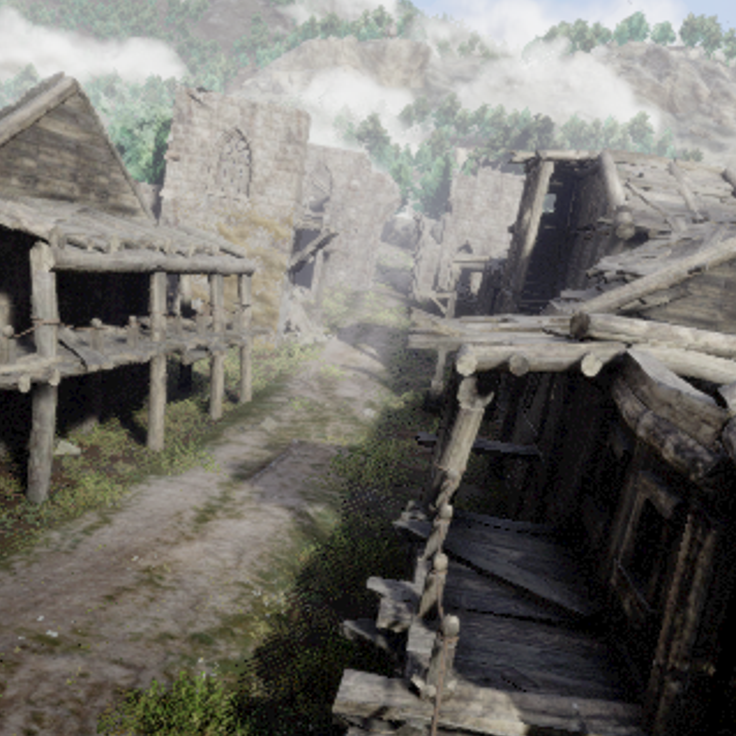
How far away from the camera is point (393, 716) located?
6.80 m

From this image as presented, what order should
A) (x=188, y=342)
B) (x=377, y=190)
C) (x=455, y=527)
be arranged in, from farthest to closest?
(x=377, y=190), (x=188, y=342), (x=455, y=527)

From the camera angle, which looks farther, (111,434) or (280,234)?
(280,234)

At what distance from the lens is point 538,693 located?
23.3 feet

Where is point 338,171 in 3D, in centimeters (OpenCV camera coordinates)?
(-217, -1538, 5816)

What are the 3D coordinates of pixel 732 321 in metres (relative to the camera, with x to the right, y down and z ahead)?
(10.14, -1.29, 19.76)

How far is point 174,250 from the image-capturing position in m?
20.5

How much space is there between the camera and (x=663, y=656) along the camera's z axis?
653 centimetres

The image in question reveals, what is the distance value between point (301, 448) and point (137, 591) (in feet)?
32.3

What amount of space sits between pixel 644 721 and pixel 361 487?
12969 millimetres

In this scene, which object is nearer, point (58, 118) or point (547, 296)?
point (58, 118)

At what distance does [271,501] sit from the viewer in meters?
16.8

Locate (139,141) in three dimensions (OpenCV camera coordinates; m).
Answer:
(-12.44, -12.49, 41.80)

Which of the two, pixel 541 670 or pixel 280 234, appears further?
pixel 280 234

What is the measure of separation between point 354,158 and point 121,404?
39839mm

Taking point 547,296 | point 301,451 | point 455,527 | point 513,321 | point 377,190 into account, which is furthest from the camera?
point 377,190

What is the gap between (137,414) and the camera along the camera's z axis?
22.4 meters

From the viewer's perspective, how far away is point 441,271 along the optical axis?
59.0m

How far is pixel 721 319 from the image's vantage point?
64.9 feet

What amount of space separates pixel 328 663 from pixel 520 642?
333 cm

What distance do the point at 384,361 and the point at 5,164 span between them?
882 inches

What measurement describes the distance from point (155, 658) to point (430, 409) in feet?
66.2

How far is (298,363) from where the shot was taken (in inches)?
1347
